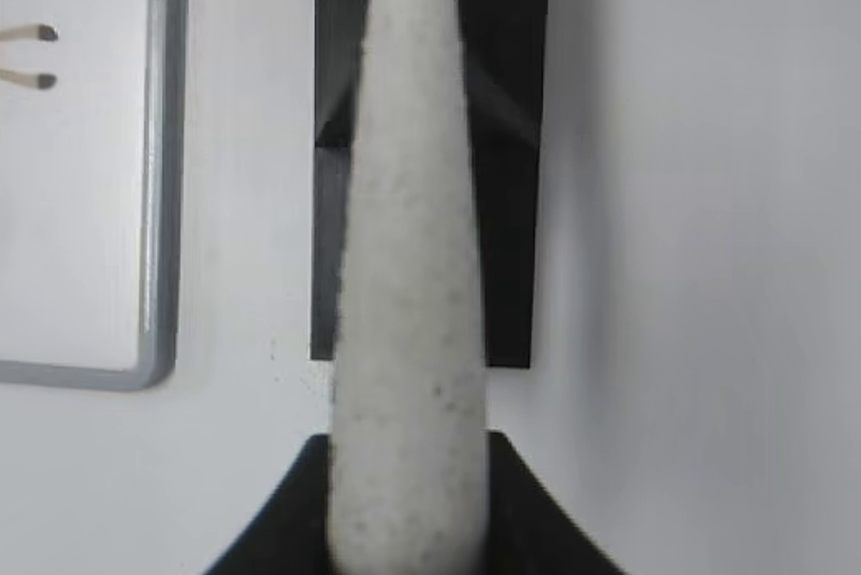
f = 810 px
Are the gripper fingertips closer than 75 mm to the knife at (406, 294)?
Yes
